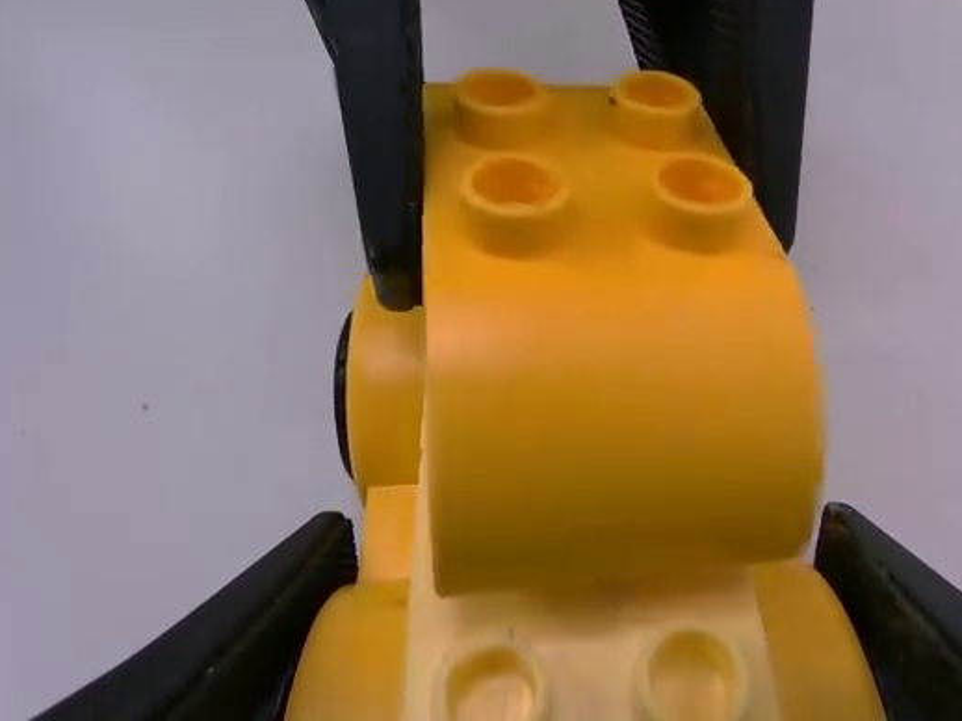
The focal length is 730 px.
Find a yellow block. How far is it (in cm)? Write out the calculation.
Position in the image: (623, 391)
Endpoints: (425, 334), (807, 318)
Size in pixels = √((807 - 425)² + (334 - 318)²) = 382 px
Actual size ≈ 3.0 cm
Distance = focal length · actual size / size in pixels = 730 · 3.0 / 382 = 5.7 cm
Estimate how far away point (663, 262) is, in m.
0.06
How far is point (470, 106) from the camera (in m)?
0.07
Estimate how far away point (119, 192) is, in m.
0.17
